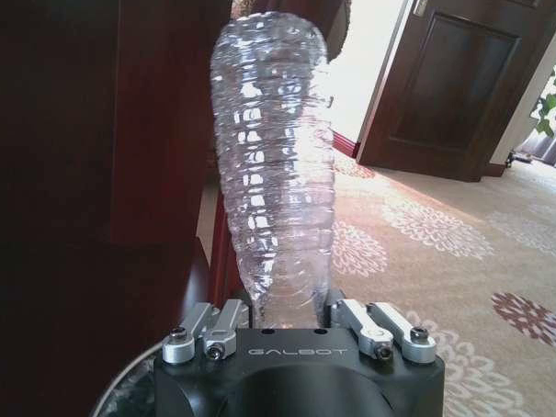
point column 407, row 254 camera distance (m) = 1.148
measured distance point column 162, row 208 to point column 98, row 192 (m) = 0.123
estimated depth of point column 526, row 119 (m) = 2.260
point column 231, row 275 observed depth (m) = 0.410
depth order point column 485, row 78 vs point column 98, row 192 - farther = point column 485, row 78
